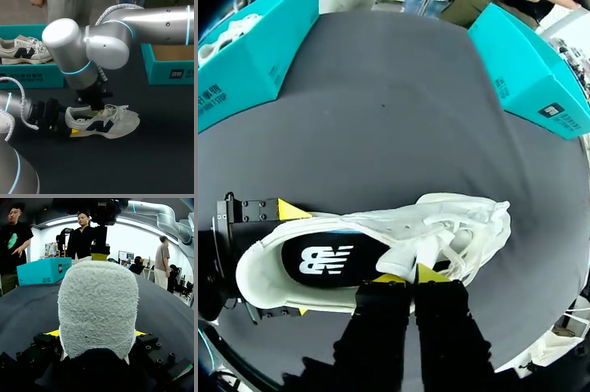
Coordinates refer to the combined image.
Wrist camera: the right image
What is the distance between the camera and the surface at (394, 79)? Reply in plain English.

I'd say 8.8 in.

Distance of the white tongue at (399, 260) from the lens? Reply in plain English.

Looks like 4.1 in.

what is distance of the dark insole at (324, 258) to the camera
Reply in plain English.

It's 6.0 in away.

In terms of depth, which comes first from the camera: the surface at (325, 204) or the surface at (534, 229)? Reply in plain English.

Pretty sure it's the surface at (325, 204).

Could you figure out which of the surface at (347, 248) and the surface at (525, 177) is farther away? Reply in plain English.

The more distant is the surface at (525, 177).

